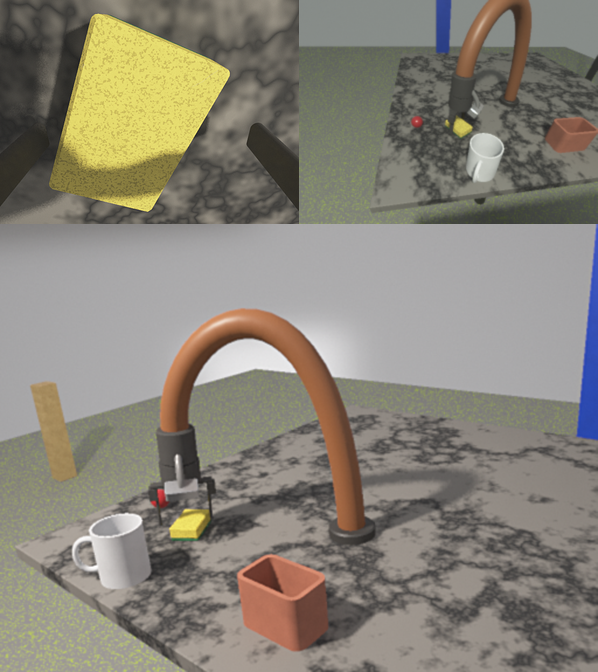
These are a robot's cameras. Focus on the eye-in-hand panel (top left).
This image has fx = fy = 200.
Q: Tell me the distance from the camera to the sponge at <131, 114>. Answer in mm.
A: From the lens, the sponge at <131, 114> is about 83 millimetres away.
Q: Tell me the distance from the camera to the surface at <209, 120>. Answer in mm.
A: From the lens, the surface at <209, 120> is about 118 millimetres away.
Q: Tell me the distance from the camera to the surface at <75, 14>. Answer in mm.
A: From the lens, the surface at <75, 14> is about 90 millimetres away.
